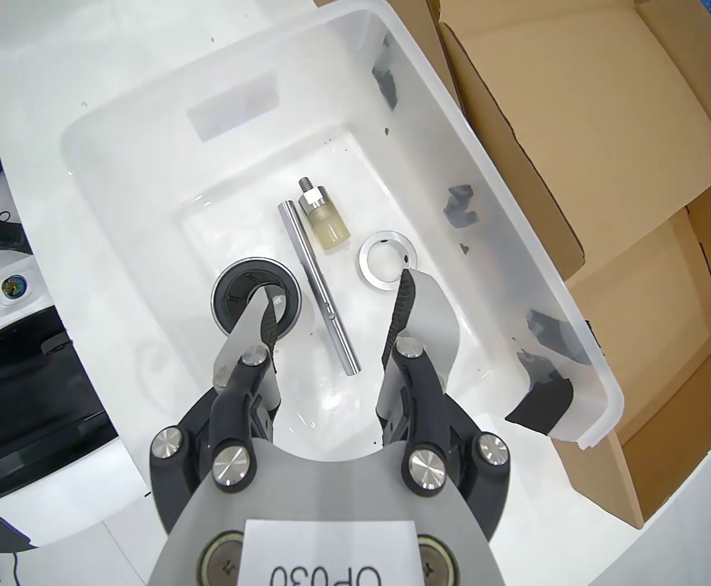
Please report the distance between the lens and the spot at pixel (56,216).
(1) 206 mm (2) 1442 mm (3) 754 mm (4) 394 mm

1

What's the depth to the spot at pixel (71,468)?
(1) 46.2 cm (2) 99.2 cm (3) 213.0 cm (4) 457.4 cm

1

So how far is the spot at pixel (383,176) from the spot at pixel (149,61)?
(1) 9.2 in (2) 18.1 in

1

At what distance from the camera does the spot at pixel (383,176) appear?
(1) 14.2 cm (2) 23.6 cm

2

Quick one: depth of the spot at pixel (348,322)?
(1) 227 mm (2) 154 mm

1

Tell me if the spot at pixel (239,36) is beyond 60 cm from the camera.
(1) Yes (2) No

2

